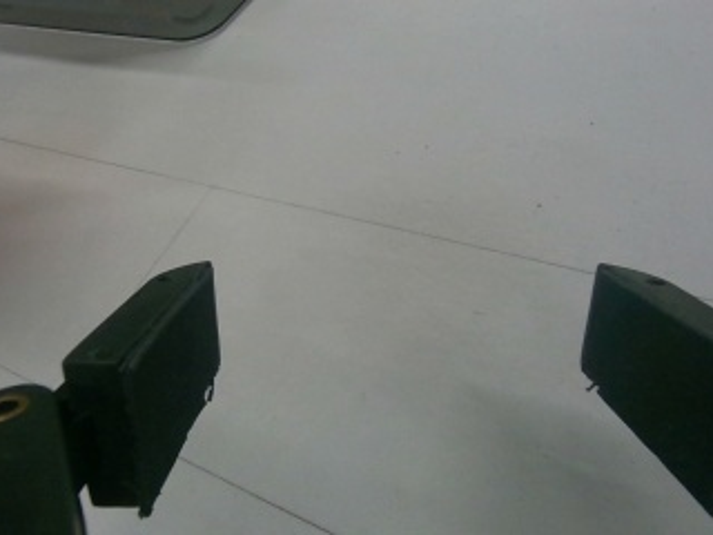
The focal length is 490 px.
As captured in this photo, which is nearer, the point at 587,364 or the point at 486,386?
the point at 587,364

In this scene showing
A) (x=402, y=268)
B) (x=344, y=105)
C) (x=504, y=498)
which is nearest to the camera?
(x=504, y=498)

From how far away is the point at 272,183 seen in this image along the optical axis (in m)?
0.191

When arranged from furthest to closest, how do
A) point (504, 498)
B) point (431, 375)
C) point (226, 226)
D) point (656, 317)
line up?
point (226, 226)
point (431, 375)
point (504, 498)
point (656, 317)

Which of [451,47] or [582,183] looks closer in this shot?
[582,183]

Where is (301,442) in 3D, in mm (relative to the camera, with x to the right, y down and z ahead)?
(-15, 47, 131)

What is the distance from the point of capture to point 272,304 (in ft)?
0.522

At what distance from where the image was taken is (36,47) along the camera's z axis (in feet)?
0.972

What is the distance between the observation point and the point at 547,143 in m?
0.179

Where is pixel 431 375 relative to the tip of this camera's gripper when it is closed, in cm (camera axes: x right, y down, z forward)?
(1.2, 2.4, 2.3)

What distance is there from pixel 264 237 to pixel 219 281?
0.074 feet

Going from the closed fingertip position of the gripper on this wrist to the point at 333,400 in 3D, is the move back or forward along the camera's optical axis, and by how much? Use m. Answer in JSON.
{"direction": "forward", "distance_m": 0.024}

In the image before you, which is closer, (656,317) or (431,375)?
(656,317)

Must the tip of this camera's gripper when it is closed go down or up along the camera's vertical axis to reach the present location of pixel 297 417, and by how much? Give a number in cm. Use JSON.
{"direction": "down", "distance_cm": 3.6}

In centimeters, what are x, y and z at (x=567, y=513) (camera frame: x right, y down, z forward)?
(4.9, 5.7, 11.2)

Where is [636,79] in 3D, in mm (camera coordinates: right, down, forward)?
(111, -75, 191)

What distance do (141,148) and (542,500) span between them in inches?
8.21

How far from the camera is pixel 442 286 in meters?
0.152

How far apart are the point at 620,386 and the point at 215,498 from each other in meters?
0.102

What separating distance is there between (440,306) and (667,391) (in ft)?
0.247

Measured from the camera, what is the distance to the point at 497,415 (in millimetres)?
127

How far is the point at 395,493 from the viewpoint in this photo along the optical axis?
0.120 metres

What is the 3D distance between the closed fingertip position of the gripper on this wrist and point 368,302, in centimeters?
4.1

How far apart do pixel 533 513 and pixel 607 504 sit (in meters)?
0.017

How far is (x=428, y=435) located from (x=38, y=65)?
0.305 metres

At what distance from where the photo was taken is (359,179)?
18.4 cm

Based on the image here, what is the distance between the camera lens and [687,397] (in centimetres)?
7.3
